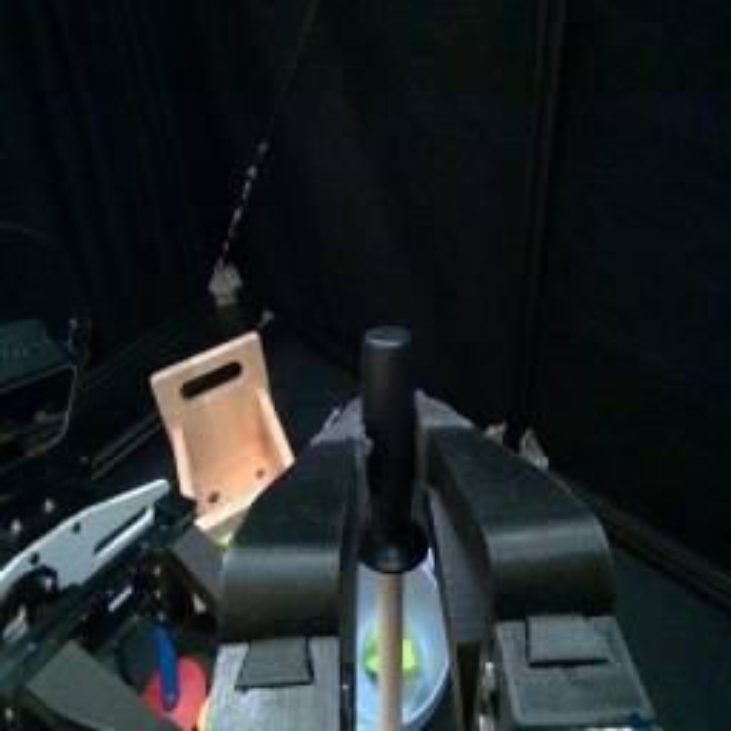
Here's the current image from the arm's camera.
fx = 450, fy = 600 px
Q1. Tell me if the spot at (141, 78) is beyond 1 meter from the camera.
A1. No.

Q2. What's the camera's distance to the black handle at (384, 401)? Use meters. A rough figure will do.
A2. 0.12 meters.

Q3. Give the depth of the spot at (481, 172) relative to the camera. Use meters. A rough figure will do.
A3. 0.47 meters.

